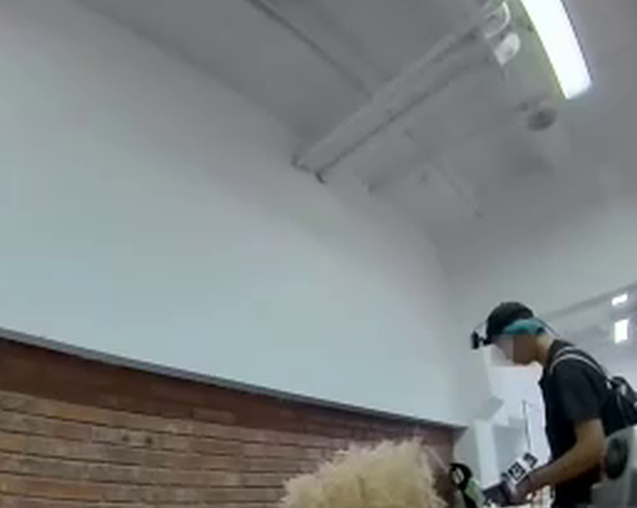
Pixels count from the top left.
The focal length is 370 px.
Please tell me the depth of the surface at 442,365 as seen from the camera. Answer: about 280.8 centimeters
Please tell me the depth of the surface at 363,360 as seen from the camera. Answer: about 198.1 centimeters
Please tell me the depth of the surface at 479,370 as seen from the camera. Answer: about 302.0 centimeters
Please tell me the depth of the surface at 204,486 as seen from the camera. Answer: about 111.2 centimeters
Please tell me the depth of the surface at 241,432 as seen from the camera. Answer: about 134.5 centimeters
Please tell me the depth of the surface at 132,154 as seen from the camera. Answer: about 137.9 centimeters
